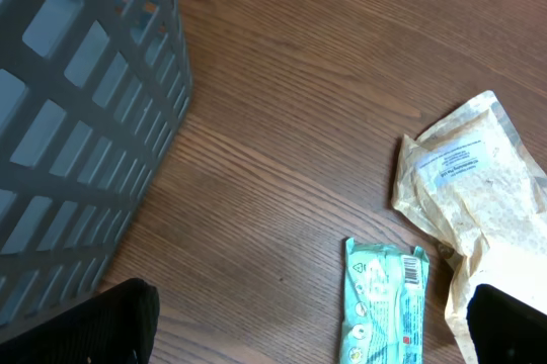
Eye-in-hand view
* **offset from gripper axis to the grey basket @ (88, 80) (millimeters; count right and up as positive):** (-96, 50)
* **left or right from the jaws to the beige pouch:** right
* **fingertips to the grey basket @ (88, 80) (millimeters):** 133
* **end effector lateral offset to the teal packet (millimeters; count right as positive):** 68
